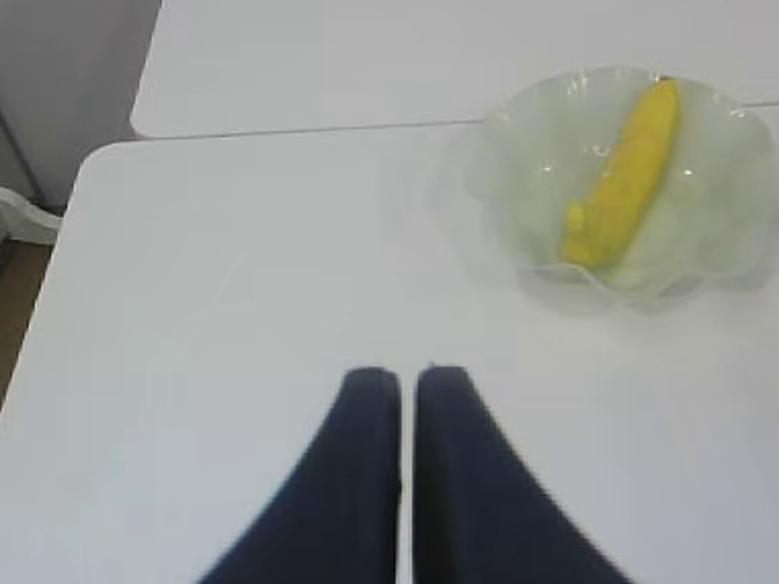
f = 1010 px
Input: How wide does the banana located at (x=622, y=173) measure?
Output: About 4.1 cm
Input: From the camera, how far is the plate located at (x=529, y=189)?
Output: About 73.8 cm
Input: how far apart the banana located at (x=622, y=173) and the plate located at (x=529, y=189)
Output: About 7.0 cm
